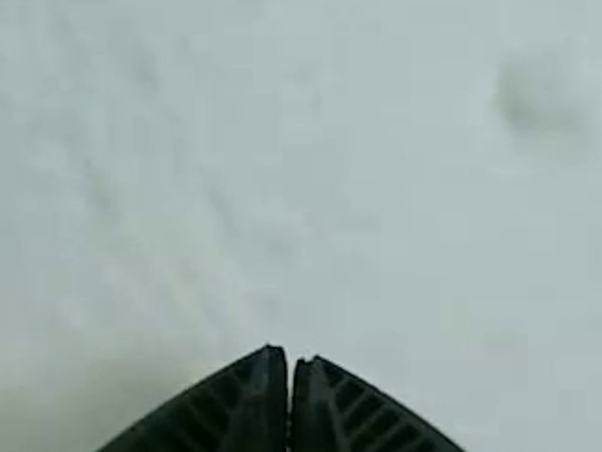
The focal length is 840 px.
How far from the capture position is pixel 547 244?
0.170 meters

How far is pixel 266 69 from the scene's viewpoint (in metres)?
0.181

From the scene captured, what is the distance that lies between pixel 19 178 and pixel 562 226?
4.44 inches

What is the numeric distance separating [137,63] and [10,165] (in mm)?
34

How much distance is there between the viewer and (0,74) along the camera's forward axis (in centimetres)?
18.3

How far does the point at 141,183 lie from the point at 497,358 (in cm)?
8.1

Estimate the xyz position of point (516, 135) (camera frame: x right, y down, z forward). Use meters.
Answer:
(0.045, -0.019, 0.176)

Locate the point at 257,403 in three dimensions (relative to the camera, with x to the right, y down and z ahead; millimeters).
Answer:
(-6, 25, 117)

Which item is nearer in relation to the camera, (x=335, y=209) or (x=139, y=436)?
(x=139, y=436)

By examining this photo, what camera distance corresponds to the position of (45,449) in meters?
0.165

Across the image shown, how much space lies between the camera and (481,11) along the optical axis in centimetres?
18.3

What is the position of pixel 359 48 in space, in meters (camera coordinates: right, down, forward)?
(0.012, -0.038, 0.182)

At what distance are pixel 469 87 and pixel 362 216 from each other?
3.6 cm

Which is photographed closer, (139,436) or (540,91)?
(139,436)

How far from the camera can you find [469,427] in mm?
162

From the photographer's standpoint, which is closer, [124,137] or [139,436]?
[139,436]

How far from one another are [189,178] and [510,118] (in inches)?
2.69

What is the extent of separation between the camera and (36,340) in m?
0.170

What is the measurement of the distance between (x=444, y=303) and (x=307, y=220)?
0.107 feet

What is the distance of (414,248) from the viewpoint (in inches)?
6.73

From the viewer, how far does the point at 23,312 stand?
17.1cm
